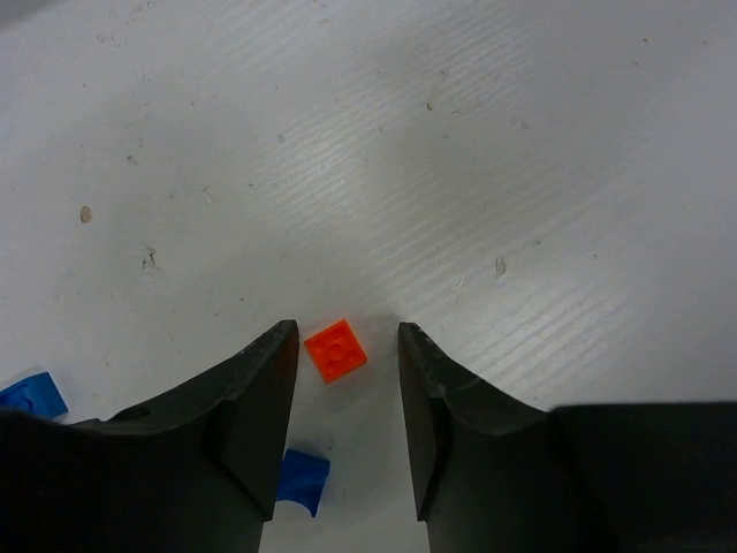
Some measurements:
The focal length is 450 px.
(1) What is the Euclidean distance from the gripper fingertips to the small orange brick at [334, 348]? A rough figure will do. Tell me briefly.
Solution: The straight-line distance between the gripper tips and the small orange brick at [334, 348] is 1cm.
